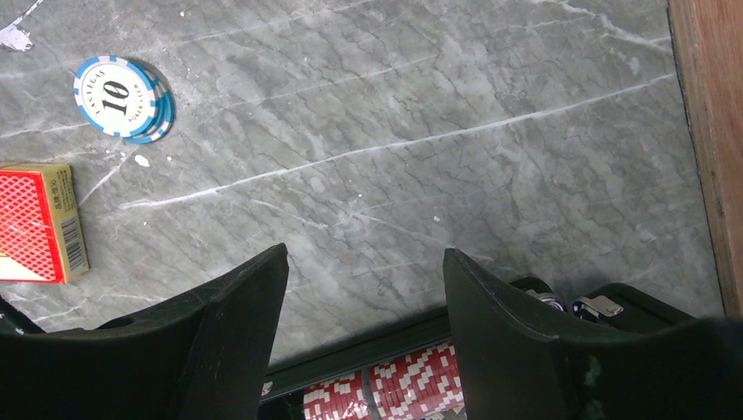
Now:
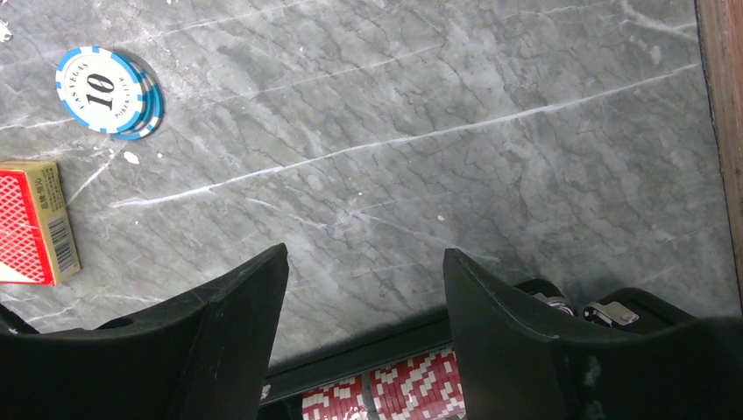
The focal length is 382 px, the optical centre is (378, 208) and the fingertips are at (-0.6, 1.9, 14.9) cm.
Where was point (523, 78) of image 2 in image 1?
[512, 86]
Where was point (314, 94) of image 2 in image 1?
[317, 101]
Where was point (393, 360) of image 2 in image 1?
[392, 356]
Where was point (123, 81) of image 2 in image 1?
[137, 88]
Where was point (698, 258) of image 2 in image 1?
[680, 257]
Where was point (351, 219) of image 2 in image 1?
[351, 219]
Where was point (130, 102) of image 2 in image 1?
[144, 108]
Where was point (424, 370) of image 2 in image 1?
[421, 365]
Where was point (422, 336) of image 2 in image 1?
[419, 332]
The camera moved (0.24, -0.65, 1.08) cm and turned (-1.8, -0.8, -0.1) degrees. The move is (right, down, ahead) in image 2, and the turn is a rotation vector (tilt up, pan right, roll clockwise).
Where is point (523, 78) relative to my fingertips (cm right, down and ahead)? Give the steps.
Same point in image 1: (512, 86)
Lens distortion: small
Without the rotation = (512, 86) rotated by (1.8, 0.8, 0.1) degrees = (520, 72)
Disparity in y = 72 - 78 = -6 px, too small to triangulate
Estimated depth ≈ 19.3 cm
Right of the camera = (x - centre x) · depth / focal length = (523 - 378) · 19.3 / 382 = 7.3 cm
Down from the camera = (y - centre y) · depth / focal length = (78 - 208) · 19.3 / 382 = -6.6 cm
Offset = (right, down, depth) - fingertips = (7.3, -6.6, 19.3) - (-0.6, 1.9, 14.9) = (7.9, -8.5, 4.4) cm
If I closed now, would that point be between the fingertips? no
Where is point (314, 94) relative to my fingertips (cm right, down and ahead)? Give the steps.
Same point in image 1: (317, 101)
Lens distortion: small
Without the rotation = (317, 101) rotated by (1.8, 0.8, 0.1) degrees = (322, 88)
Disparity in x = 322 - 314 = 8 px, too small to triangulate
Estimated depth ≈ 19.3 cm
Right of the camera = (x - centre x) · depth / focal length = (314 - 378) · 19.3 / 382 = -3.2 cm
Down from the camera = (y - centre y) · depth / focal length = (94 - 208) · 19.3 / 382 = -5.8 cm
Offset = (right, down, depth) - fingertips = (-3.2, -5.8, 19.3) - (-0.6, 1.9, 14.9) = (-2.6, -7.7, 4.4) cm
If I closed now, would that point be between the fingertips? no
